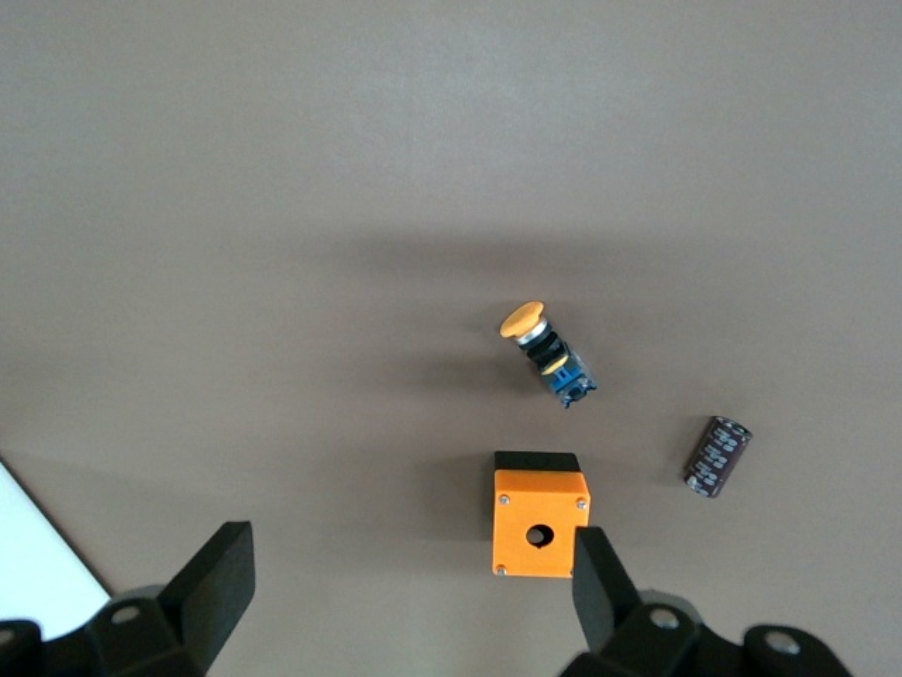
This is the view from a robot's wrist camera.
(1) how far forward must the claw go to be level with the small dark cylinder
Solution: That'd be 0.263 m.
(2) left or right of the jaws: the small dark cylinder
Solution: My answer: right.
